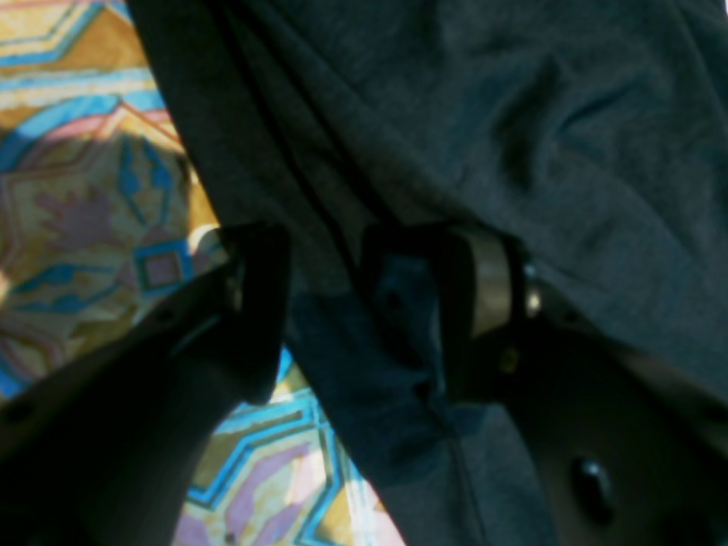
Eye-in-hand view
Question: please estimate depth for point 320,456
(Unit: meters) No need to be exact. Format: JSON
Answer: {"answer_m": 0.13}

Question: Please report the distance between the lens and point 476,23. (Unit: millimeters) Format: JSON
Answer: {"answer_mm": 124}

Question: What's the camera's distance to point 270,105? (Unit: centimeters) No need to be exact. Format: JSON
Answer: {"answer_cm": 11}

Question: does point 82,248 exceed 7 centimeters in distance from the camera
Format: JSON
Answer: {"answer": true}

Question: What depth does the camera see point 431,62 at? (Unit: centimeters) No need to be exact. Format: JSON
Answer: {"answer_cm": 12}

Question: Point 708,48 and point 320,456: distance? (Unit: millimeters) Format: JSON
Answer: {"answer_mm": 202}

